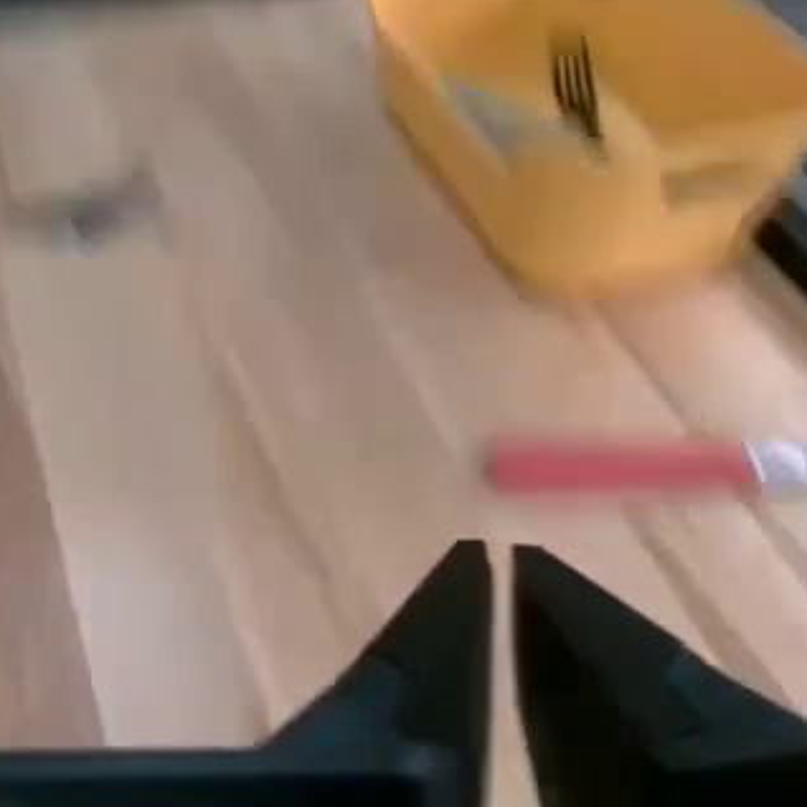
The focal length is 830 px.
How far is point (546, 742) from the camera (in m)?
0.085
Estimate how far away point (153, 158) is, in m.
0.385
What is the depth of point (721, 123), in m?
0.380
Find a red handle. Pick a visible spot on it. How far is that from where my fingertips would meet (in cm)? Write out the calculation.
Where the fingertips would meet: at (511, 572), depth: about 10.9 cm
Red handle: at (531, 468), depth: about 29.1 cm
Forward = object depth - fingertip depth = 29.1 - 10.9 = 18.2 cm
Right of the fingertips: about 2.5 cm
Down from the fingertips: about -0.6 cm
Distance = sqrt(forward^2 + right^2 + down^2) = sqrt(18.2^2 + 2.5^2 + (-0.6)^2) = 18.4 cm
